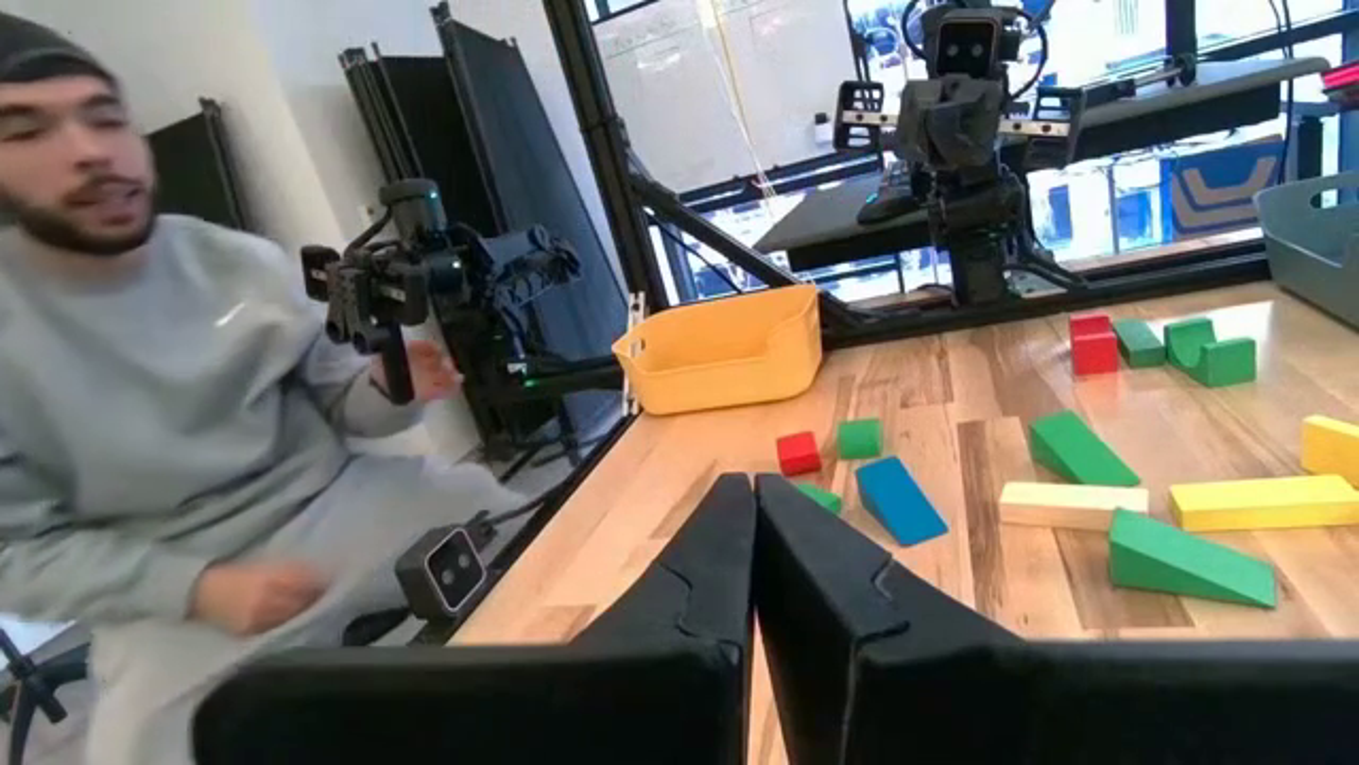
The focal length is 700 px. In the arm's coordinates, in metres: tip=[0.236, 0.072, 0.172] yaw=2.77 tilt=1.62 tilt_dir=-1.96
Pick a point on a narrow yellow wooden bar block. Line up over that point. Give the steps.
Narrow yellow wooden bar block: pixel (1323, 434)
Going straight down, the gripper lands: below the picture
Gap right in the picture ≈ 0.285 m
Gap up in the picture ≈ 0.233 m
Picture right, in the arm's axes = (cos(yaw), sin(yaw)) = (cos(2.77), sin(2.77)) = (-0.932, 0.363)
Picture up, in the arm's axes = (-sin(yaw), cos(yaw)) = (-0.363, -0.932)
Move = gap right * picture right + gap up * picture up = 0.285 * (-0.932, 0.363) + 0.233 * (-0.363, -0.932) = (-0.350, -0.114) m
New position = tip + move = (0.236, 0.072) + (-0.350, -0.114) = (-0.114, -0.042) m
Length of the move = sqrt((-0.350)^2 + (-0.114)^2) = 0.368 m
Lined up already (within 0.02 m)? 0.368 >= 0.02, so no
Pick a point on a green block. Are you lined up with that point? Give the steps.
Green block: pixel (1162, 559)
Going straight down, the gripper lands: below the picture
Gap right in the picture ≈ 0.166 m
Gap up in the picture ≈ 0.176 m
Picture right, in the arm's axes = (cos(yaw), sin(yaw)) = (cos(2.77), sin(2.77)) = (-0.932, 0.363)
Picture up, in the arm's axes = (-sin(yaw), cos(yaw)) = (-0.363, -0.932)
Move = gap right * picture right + gap up * picture up = 0.166 * (-0.932, 0.363) + 0.176 * (-0.363, -0.932) = (-0.219, -0.104) m
New position = tip + move = (0.236, 0.072) + (-0.219, -0.104) = (0.017, -0.032) m
Length of the move = sqrt((-0.219)^2 + (-0.104)^2) = 0.242 m
Lined up (within 0.02 m)? 0.242 >= 0.02, so no
